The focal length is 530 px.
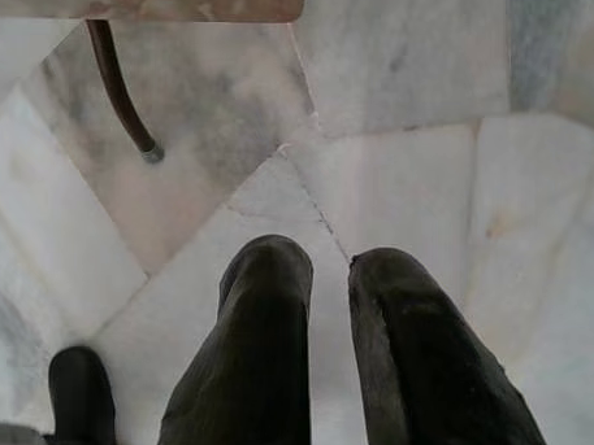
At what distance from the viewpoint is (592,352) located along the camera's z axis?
62.3cm

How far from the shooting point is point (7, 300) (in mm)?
661

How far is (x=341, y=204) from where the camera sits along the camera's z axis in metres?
0.647

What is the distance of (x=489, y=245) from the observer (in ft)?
2.090

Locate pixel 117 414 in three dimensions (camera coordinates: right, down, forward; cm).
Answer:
(-22.1, 23.7, 64.0)

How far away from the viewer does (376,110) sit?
25.49 inches

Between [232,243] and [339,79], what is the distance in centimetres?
24.1

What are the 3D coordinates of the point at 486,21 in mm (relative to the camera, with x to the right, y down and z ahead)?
(230, -244, 641)

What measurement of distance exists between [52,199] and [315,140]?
33.8 cm

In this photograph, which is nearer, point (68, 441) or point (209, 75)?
point (68, 441)

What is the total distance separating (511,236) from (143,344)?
1.533 ft

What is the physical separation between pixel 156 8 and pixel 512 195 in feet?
1.487

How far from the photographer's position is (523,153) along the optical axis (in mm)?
636

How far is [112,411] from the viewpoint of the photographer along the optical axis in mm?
636

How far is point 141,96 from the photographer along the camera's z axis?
661 mm

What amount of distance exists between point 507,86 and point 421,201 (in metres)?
0.173

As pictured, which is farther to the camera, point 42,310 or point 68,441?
point 42,310

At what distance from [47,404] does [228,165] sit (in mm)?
374

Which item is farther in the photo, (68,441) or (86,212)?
(86,212)

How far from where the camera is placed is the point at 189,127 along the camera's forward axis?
657 mm

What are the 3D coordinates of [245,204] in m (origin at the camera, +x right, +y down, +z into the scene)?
(-0.064, -0.022, 0.650)
